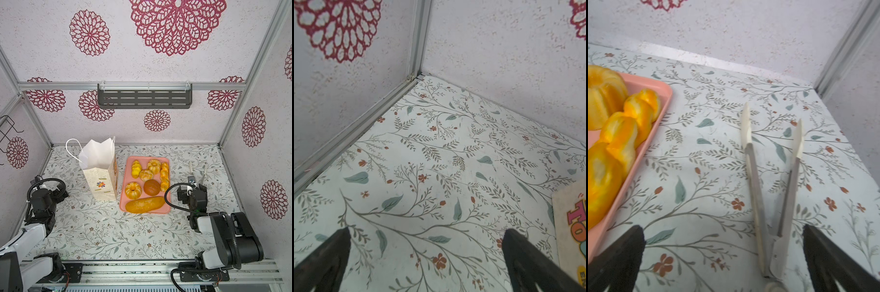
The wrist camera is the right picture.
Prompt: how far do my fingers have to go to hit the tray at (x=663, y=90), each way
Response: Left 10.8 cm, up 3.2 cm and forward 24.5 cm

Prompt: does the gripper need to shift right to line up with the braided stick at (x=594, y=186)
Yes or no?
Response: No

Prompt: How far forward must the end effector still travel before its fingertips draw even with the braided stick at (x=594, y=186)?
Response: 5.3 cm

